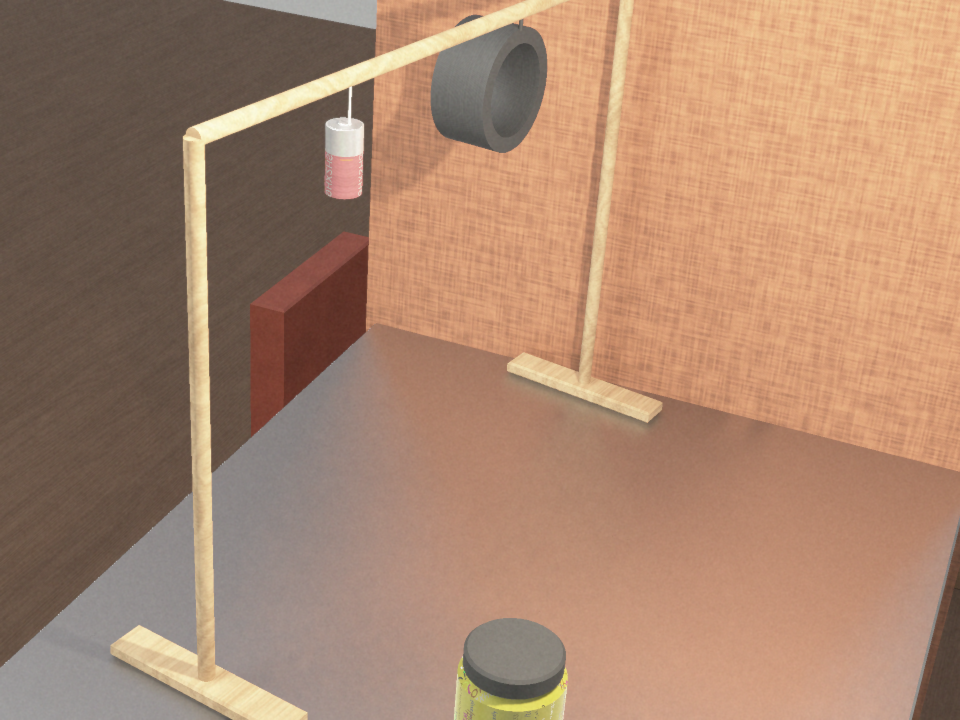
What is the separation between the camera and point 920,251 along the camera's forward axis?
1.37 m

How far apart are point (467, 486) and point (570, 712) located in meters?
0.30

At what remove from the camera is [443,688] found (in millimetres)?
1130

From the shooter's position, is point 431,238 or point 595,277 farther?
point 431,238

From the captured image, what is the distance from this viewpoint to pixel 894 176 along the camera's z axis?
1.35 metres

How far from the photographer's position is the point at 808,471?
142.7 cm

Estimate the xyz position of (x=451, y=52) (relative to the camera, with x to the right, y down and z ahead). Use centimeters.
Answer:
(-2.2, -23.8, 119.5)

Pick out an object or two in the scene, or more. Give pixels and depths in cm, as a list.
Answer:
- battery (344,158): 104.4 cm

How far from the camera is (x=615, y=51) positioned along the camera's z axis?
1.36m

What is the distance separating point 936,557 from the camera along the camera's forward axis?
51.92 inches

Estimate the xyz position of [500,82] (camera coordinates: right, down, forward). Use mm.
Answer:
(17, -229, 1272)

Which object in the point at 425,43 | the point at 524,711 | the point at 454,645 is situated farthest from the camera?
the point at 454,645

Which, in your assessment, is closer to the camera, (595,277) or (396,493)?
(396,493)

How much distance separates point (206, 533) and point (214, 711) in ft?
0.47

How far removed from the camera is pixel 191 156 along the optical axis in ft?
2.99

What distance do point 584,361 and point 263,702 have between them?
0.55 metres

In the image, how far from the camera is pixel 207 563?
105.3 centimetres

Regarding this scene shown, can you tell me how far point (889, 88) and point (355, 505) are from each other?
1.905 feet
